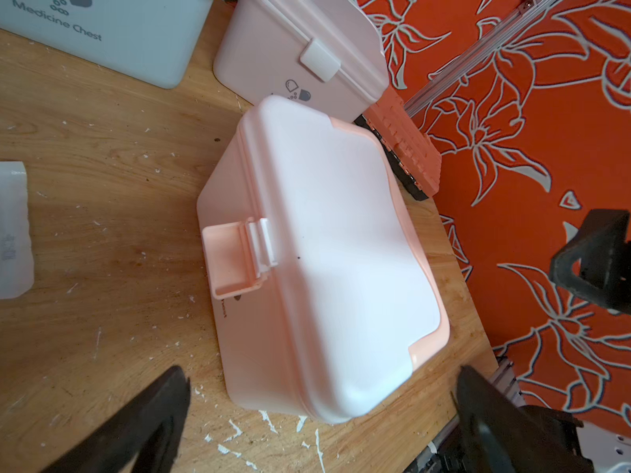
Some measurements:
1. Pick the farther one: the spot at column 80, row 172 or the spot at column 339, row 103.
The spot at column 339, row 103
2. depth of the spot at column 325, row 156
About 20.9 centimetres
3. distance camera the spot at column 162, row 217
About 26.7 centimetres
